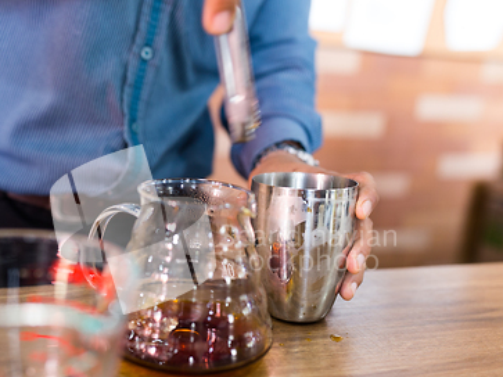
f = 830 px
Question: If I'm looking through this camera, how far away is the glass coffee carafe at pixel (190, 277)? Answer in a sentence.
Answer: From the lens, the glass coffee carafe at pixel (190, 277) is about 56.0 centimeters away.

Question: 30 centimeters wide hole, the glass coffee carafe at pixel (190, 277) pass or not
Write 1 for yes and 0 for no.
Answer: 1

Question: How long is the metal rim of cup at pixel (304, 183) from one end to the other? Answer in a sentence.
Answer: Tip to tip, the metal rim of cup at pixel (304, 183) measures about 8.6 centimeters.

